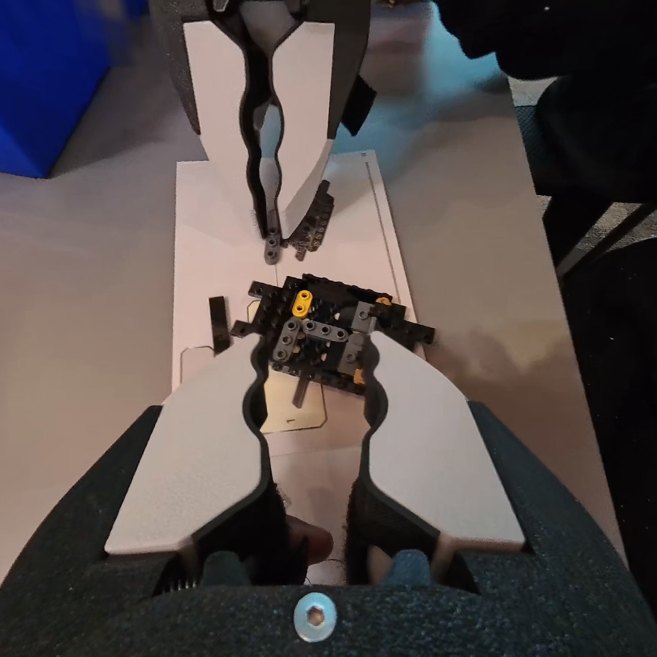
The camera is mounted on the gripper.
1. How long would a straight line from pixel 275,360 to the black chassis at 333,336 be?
0.03 m
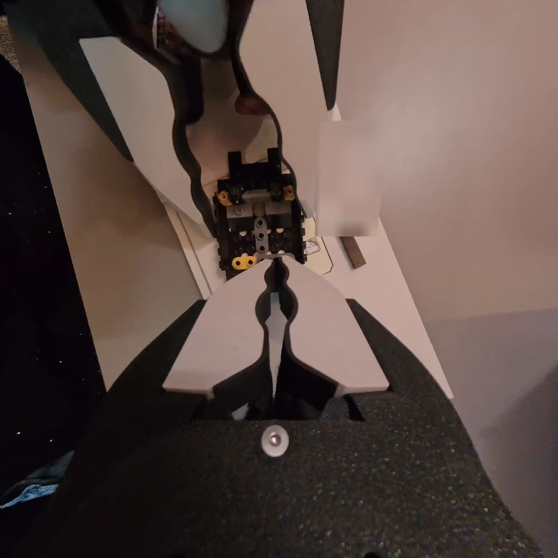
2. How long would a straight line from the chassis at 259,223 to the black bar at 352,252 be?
0.06 m
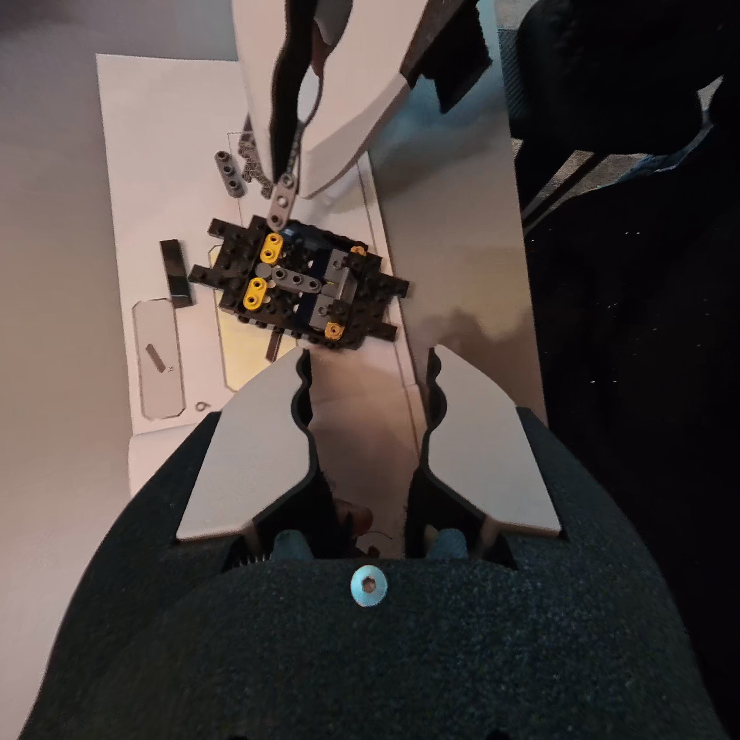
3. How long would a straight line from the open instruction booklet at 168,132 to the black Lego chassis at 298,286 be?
0.11 m
